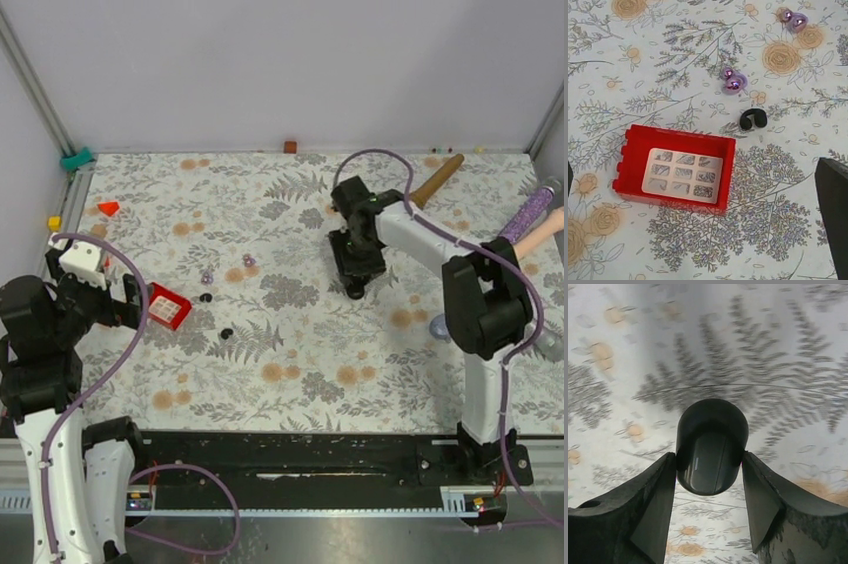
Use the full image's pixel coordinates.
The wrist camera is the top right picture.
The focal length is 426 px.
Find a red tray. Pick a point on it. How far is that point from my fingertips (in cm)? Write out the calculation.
Where the fingertips would meet: pixel (689, 168), depth ≈ 14.9 cm
Red tray: pixel (623, 170), depth ≈ 37.8 cm
Forward = object depth − fingertip depth = 37.8 − 14.9 = 22.9 cm
Right of the fingertips ≈ -6.2 cm
Down from the fingertips ≈ 3.0 cm
Straight-line distance = √(forward² + right² + down²) = √(22.9² + (-6.2)² + 3.0²) = 23.9 cm
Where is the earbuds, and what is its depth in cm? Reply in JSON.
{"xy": [733, 79], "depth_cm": 42.3}
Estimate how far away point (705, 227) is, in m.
0.379
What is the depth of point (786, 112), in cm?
42.0
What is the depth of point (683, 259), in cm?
36.9
